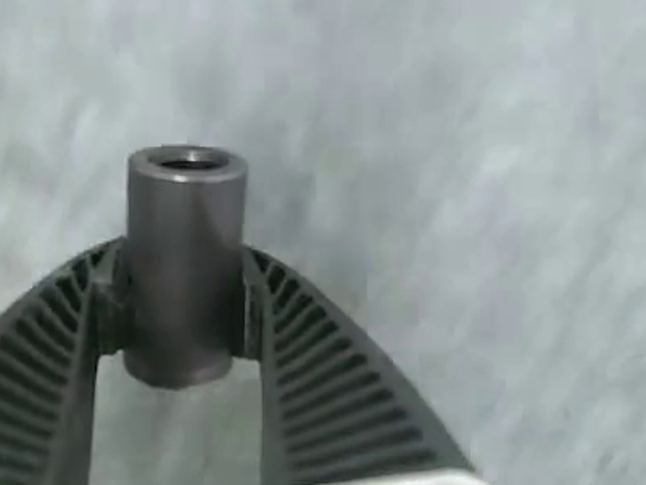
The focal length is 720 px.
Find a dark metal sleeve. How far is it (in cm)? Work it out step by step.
Pixel: (184, 219)
Endpoints: (180, 387), (188, 146)
Span in pixels = sqrt((188 - 180)^2 + (387 - 146)^2) = 241 px
Physical span: about 4.0 cm
Distance from the camera = focal length * physical span / span in pixels = 720 * 4.0 / 241 = 12.0 cm
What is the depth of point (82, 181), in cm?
17.7
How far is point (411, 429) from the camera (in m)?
0.085
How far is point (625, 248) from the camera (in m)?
0.217
